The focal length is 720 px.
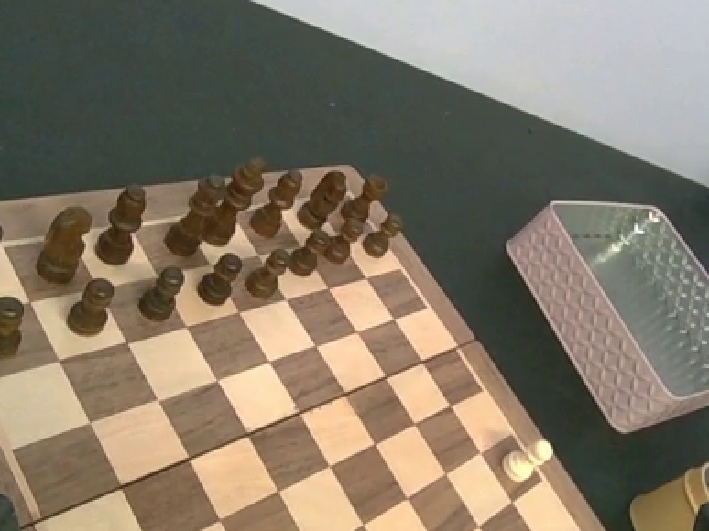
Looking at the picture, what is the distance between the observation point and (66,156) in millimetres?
390

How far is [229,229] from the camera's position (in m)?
0.371

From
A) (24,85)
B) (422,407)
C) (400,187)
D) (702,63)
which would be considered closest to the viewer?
(422,407)

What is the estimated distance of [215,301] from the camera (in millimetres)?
347

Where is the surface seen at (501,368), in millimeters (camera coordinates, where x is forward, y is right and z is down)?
(471, 96, 68)

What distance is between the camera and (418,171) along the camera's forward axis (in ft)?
1.870

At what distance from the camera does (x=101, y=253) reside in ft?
1.080

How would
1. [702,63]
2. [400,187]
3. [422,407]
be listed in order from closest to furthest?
[422,407], [400,187], [702,63]

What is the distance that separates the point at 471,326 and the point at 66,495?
0.294 meters

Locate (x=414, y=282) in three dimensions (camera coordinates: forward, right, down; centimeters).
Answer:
(43.9, 3.7, 1.1)

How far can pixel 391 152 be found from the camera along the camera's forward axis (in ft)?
1.856

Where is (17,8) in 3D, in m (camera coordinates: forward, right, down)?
(0.445, -0.207, -0.158)

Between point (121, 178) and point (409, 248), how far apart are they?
0.177 metres

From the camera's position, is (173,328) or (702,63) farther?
(702,63)

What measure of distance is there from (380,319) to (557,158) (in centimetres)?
39.9

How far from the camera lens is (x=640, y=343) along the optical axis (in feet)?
1.916

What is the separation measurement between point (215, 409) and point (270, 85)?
0.974 ft

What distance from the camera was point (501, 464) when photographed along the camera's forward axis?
38.3 centimetres

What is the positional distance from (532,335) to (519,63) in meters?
0.342

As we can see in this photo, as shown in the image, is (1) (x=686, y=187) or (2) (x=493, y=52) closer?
(2) (x=493, y=52)

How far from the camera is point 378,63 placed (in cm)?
64.9

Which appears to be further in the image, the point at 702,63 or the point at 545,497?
the point at 702,63

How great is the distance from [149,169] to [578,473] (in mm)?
322
